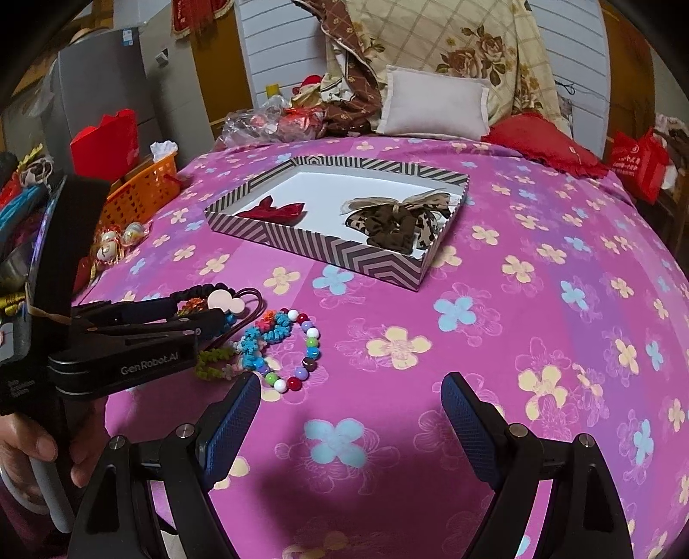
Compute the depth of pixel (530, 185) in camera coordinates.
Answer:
About 38.9 cm.
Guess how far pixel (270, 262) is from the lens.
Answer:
About 28.6 cm.
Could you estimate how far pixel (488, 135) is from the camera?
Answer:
About 67.2 cm.
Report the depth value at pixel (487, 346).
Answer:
About 18.4 cm.
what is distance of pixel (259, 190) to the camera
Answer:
About 41.5 cm.
